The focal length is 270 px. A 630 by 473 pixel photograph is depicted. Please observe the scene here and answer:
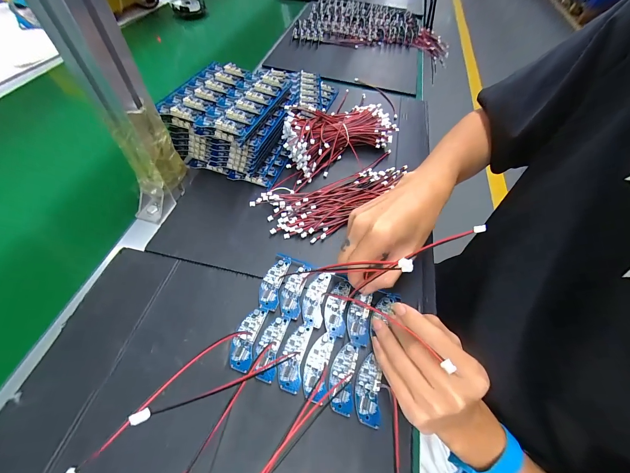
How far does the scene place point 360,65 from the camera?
2.425 ft

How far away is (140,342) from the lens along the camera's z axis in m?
0.28

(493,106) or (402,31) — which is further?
(402,31)

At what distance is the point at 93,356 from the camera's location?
26.7 cm

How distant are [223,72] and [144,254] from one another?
0.974 feet

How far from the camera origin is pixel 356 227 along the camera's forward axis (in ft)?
0.85

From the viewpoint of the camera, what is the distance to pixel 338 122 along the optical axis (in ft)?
1.50

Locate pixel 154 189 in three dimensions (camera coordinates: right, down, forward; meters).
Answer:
(-0.214, -0.063, 0.358)

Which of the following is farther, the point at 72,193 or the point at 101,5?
the point at 72,193

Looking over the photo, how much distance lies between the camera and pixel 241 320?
0.29 m

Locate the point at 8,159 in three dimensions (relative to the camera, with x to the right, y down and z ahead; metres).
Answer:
(-0.573, -0.144, 0.501)

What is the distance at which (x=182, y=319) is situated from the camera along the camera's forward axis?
29.3 centimetres

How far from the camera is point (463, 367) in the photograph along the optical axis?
212mm

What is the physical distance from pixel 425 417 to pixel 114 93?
1.336 ft

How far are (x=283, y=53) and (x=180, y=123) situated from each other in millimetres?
476

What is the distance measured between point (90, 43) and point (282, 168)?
253 millimetres

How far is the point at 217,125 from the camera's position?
34.1cm

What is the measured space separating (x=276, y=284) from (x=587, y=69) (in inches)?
14.17

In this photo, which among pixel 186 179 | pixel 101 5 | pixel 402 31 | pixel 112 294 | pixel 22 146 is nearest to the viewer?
pixel 101 5

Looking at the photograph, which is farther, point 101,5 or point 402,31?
point 402,31

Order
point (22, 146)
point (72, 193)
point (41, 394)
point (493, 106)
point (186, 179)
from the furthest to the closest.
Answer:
point (72, 193)
point (22, 146)
point (186, 179)
point (493, 106)
point (41, 394)

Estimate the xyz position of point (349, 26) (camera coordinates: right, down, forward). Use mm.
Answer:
(98, -600, 768)

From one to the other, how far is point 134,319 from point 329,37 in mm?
809
